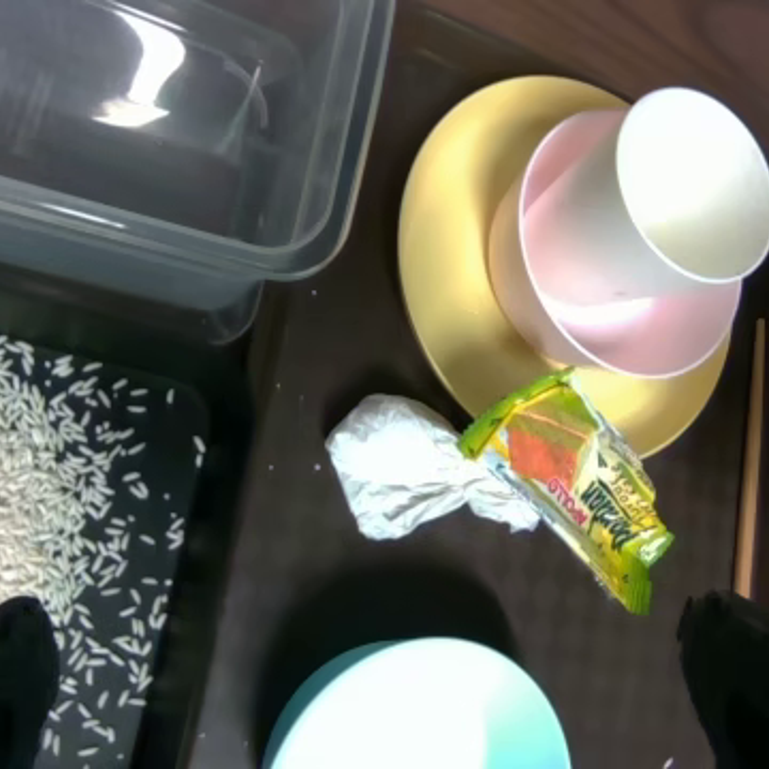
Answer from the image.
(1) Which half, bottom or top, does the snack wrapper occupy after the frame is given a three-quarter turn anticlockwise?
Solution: bottom
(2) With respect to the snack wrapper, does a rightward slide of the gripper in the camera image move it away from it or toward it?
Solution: toward it
